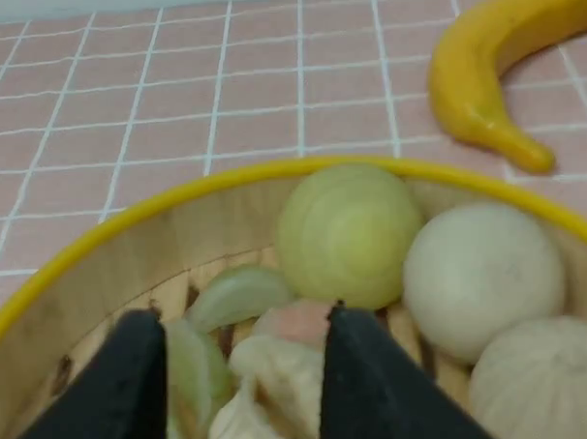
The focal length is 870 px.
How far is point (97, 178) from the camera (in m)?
0.457
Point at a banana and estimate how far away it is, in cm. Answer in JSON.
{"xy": [504, 49], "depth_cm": 46.6}
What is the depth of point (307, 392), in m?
0.280
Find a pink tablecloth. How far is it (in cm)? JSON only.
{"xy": [183, 86], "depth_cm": 52.6}
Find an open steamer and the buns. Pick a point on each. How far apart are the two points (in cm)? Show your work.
Open steamer: at (98, 261), depth ~ 34.8 cm
Buns: at (478, 275), depth ~ 29.4 cm
Offset in the image plane ~ 13.6 cm
Depth offset = 34.8 - 29.4 = 5.4 cm
Total distance = sqrt(offset in the image plane**2 + depth offset**2) = sqrt(13.6**2 + 5.4**2) = 14.6 cm
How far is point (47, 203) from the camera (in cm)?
44.5
